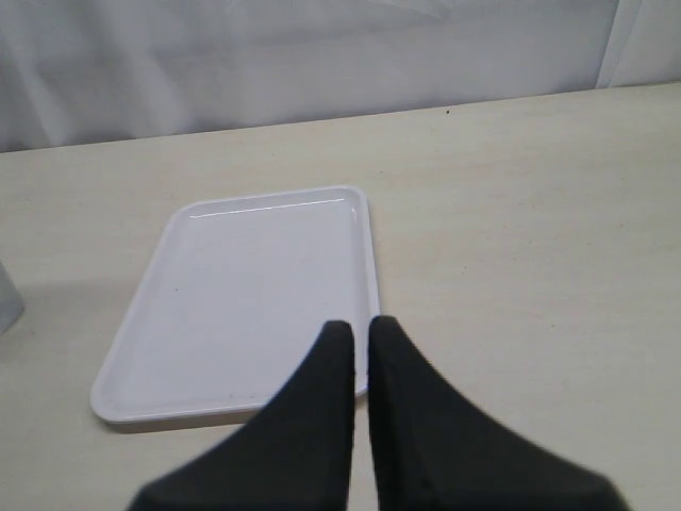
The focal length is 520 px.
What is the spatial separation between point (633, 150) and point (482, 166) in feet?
0.48

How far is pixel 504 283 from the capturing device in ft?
1.26

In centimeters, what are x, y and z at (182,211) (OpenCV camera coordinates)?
(-15.6, -2.3, 52.4)

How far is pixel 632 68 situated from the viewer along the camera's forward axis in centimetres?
65.1

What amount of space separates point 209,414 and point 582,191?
0.37m

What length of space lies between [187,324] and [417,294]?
0.17 metres

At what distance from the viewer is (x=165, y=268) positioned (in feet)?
1.49

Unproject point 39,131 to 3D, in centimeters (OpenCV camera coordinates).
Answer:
(-43.1, -14.8, 76.2)

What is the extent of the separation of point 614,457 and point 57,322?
15.38 inches

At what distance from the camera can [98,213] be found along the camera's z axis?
0.56 metres

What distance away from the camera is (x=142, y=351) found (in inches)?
14.71

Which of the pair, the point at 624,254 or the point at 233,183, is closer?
the point at 624,254

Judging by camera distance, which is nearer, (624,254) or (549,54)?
(624,254)

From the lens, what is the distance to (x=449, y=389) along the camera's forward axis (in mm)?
83

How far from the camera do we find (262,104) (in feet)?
2.35

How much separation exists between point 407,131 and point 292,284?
0.998 feet

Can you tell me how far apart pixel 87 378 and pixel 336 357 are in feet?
1.06

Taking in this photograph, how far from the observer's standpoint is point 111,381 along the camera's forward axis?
350 millimetres

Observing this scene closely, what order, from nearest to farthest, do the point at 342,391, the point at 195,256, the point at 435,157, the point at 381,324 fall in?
the point at 342,391 → the point at 381,324 → the point at 195,256 → the point at 435,157

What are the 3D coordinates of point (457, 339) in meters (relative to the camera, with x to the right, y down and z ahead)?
(0.077, 0.068, 0.344)

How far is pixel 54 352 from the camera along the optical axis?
15.13 inches

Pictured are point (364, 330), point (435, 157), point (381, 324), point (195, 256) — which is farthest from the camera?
point (435, 157)
